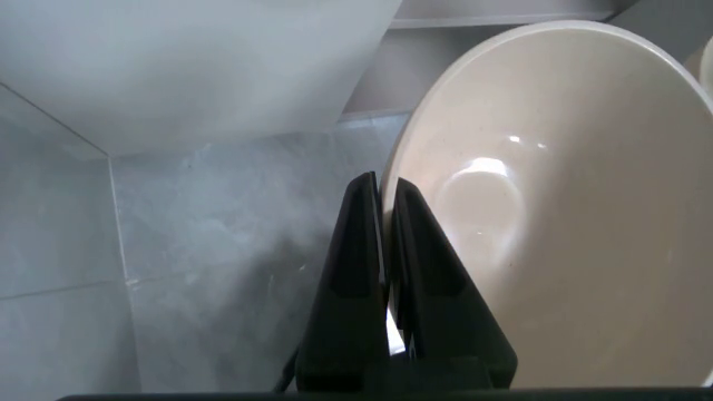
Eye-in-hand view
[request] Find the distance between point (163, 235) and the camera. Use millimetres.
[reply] Point (163, 235) is at a depth of 704 millimetres.
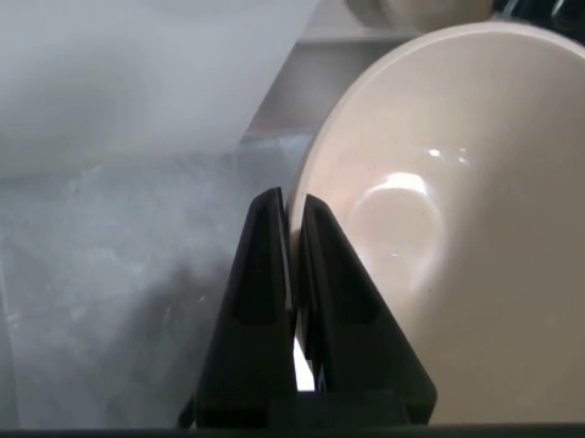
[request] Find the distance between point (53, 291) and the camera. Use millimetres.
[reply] Point (53, 291) is at a depth of 659 millimetres.
